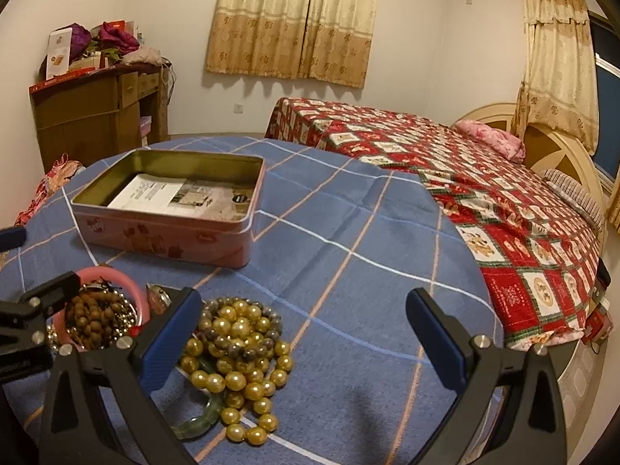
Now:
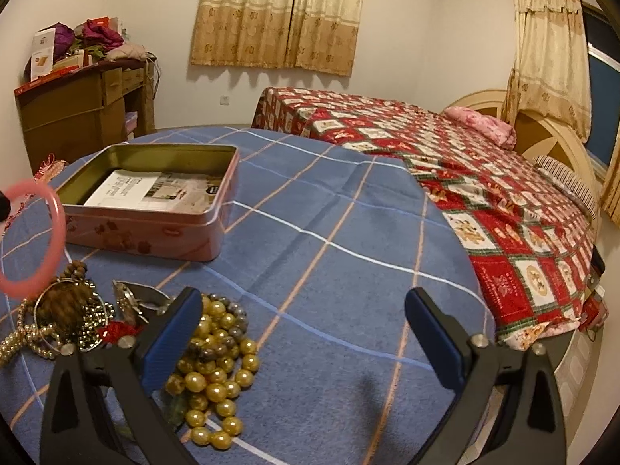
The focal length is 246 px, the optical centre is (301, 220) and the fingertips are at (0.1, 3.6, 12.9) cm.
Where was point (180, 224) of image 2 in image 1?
[214, 231]
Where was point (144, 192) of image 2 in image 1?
[170, 197]
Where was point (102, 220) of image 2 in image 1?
[131, 223]
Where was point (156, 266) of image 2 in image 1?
[187, 270]
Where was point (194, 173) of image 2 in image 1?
[219, 181]
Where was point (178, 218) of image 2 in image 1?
[214, 226]
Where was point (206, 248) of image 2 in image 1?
[238, 255]
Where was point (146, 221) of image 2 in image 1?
[179, 227]
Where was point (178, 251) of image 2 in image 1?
[209, 257]
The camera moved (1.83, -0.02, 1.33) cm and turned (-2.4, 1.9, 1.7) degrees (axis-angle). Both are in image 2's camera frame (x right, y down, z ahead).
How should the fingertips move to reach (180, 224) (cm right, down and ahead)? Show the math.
In image 1: (214, 231)
Lens distortion: too large to triangulate
Estimated depth ≈ 17.2 cm
Right of the camera ≈ -9.3 cm
Down from the camera ≈ 0.4 cm
From the fingertips = (right, down, depth) - fingertips = (-9.3, 0.4, 17.2) - (0.1, 3.6, 12.9) = (-9.4, -3.2, 4.3) cm
If I closed now, would that point be between the fingertips? no
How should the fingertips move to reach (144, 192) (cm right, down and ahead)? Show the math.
In image 1: (170, 197)
Lens distortion: too large to triangulate
Estimated depth ≈ 26.1 cm
Right of the camera ≈ -19.6 cm
Down from the camera ≈ -3.5 cm
From the fingertips = (right, down, depth) - fingertips = (-19.6, -3.5, 26.1) - (0.1, 3.6, 12.9) = (-19.7, -7.1, 13.2) cm
If I closed now, would that point be between the fingertips? no
